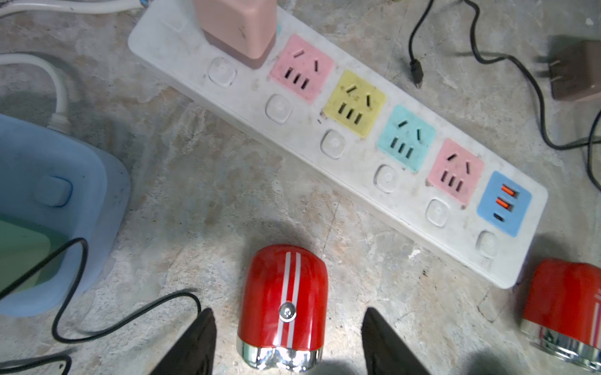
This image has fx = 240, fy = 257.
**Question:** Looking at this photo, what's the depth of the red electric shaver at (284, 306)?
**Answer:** 0.145 meters.

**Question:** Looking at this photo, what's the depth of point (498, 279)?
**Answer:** 0.170 meters.

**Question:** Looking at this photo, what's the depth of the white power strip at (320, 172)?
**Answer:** 0.158 meters.

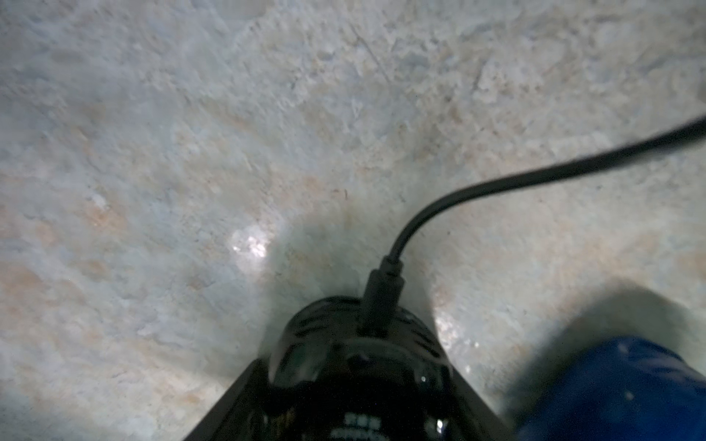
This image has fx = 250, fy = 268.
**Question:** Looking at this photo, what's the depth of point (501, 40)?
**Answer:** 0.065 meters.

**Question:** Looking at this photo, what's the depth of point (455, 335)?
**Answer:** 0.091 meters.

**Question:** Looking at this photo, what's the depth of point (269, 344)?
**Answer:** 0.091 meters.

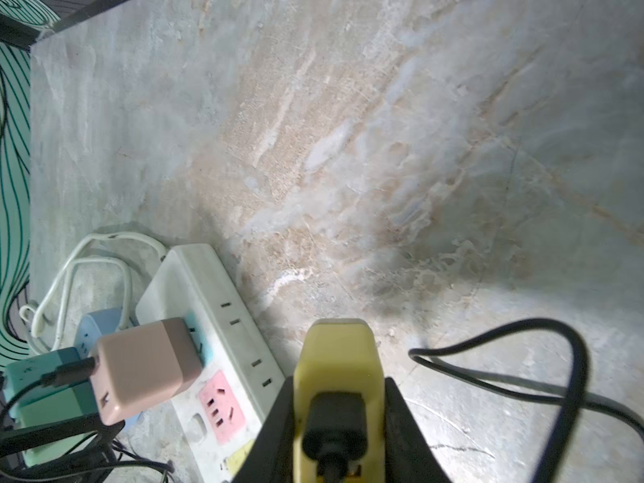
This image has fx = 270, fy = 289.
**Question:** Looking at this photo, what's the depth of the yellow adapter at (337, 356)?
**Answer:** 0.078 meters.

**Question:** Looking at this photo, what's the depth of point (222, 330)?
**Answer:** 0.175 meters.

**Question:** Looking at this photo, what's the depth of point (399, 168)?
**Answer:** 0.140 meters.

